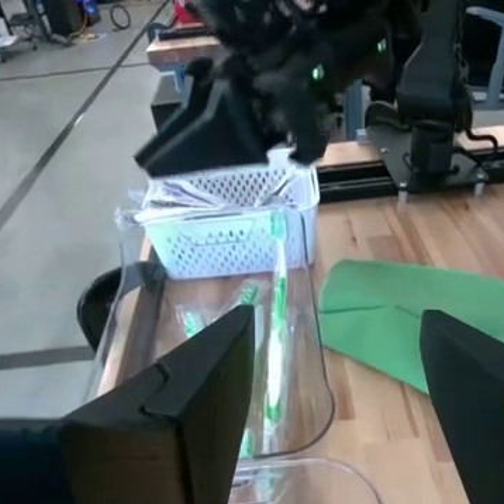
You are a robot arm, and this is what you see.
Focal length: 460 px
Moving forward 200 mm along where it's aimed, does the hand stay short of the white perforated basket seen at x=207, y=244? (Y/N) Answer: Y
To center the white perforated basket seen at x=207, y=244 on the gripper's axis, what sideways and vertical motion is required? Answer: Left by 110 mm and down by 98 mm
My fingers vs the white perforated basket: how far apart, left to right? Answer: Left by 110 mm
